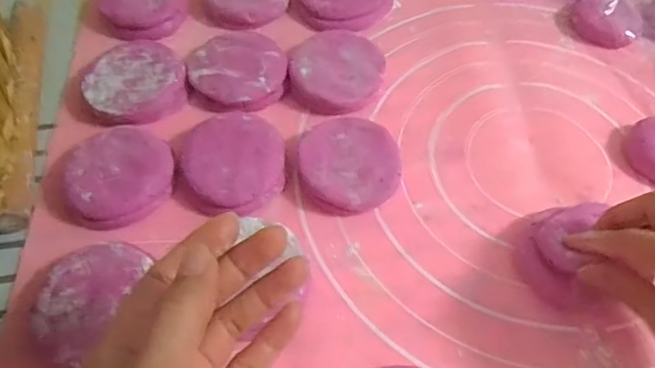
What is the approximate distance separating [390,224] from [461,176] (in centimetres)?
6.5

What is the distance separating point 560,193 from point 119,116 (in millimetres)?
319

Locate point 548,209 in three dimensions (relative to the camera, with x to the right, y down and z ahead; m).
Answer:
(0.146, 0.017, 0.370)

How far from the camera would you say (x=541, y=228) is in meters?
0.349

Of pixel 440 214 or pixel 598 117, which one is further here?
pixel 598 117

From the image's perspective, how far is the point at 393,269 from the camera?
0.356m

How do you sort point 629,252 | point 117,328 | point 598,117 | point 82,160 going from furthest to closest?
1. point 598,117
2. point 82,160
3. point 629,252
4. point 117,328

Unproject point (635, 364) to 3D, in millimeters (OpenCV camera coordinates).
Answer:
(176, 103, 319)

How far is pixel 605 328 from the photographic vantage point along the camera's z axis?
1.085 feet

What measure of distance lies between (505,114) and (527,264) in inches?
5.11

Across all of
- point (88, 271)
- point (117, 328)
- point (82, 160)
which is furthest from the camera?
point (82, 160)

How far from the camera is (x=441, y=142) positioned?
0.412 metres

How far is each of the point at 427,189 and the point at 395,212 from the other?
0.097ft

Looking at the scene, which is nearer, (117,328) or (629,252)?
(117,328)

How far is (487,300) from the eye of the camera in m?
0.344

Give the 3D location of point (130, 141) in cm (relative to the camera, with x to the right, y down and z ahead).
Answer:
(-13.6, -2.9, 38.6)

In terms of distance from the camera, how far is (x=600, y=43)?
46.3 centimetres

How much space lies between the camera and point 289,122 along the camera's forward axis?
1.410ft

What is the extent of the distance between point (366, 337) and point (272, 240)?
0.120m

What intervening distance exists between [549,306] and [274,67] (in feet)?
0.845

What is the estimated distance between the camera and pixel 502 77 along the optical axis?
44.4cm

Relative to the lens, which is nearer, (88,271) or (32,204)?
(88,271)

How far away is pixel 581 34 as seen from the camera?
46.9 centimetres
